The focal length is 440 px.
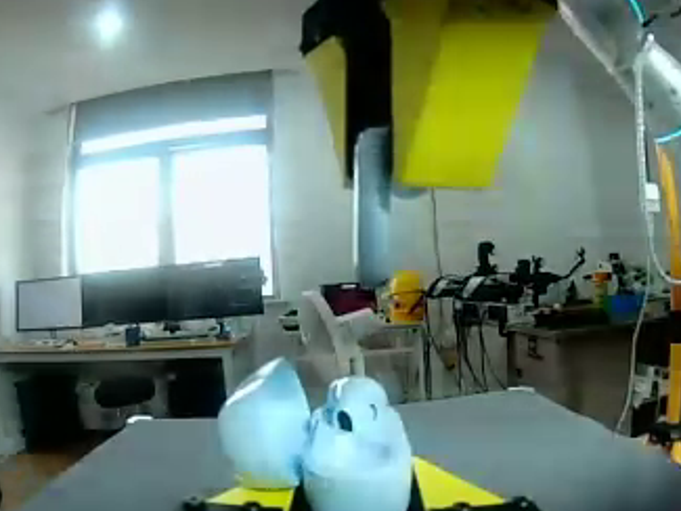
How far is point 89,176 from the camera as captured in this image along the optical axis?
287.4 cm

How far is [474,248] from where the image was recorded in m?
2.80

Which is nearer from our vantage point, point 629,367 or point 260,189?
point 629,367

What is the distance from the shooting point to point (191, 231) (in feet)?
9.42

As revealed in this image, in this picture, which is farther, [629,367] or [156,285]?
[156,285]

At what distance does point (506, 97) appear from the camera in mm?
68

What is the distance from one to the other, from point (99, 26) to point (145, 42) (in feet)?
1.12

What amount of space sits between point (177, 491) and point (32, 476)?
230.7 centimetres

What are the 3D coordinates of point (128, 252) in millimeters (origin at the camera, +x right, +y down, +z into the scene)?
(-1474, -46, 2830)

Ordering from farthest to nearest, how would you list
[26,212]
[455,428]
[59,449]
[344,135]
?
1. [26,212]
2. [59,449]
3. [455,428]
4. [344,135]

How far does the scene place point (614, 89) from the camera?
2.88 meters

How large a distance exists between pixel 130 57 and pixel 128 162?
78.6 centimetres

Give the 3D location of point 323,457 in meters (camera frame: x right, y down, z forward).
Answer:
(-0.004, 0.043, 0.088)

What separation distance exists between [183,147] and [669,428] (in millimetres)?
3076

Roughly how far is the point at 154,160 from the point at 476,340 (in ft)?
8.04

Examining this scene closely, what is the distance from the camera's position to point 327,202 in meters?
2.85

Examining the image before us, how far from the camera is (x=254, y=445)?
8.8 centimetres

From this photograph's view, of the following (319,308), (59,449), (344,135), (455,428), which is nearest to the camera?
(344,135)

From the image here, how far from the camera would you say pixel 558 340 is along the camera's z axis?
1.41 metres

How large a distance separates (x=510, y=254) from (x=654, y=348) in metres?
1.42

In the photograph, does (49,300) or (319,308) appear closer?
(319,308)

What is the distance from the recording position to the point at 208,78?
9.492ft

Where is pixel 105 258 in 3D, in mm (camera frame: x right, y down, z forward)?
(-1662, -8, 2816)
